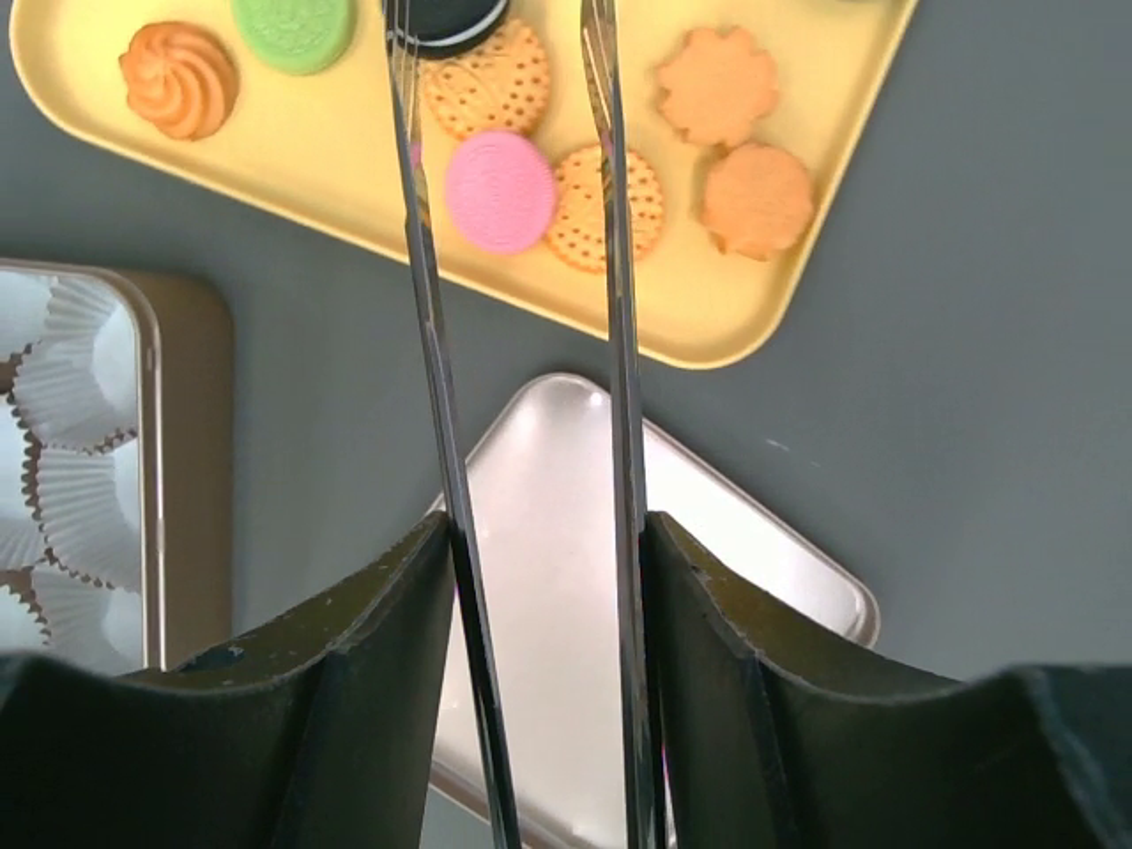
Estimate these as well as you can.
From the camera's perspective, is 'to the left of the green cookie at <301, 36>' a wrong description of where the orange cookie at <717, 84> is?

Yes.

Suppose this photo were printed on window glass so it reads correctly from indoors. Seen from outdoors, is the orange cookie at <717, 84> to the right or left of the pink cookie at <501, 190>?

Left.

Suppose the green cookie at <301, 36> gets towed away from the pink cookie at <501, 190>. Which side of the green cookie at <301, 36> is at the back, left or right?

Right.

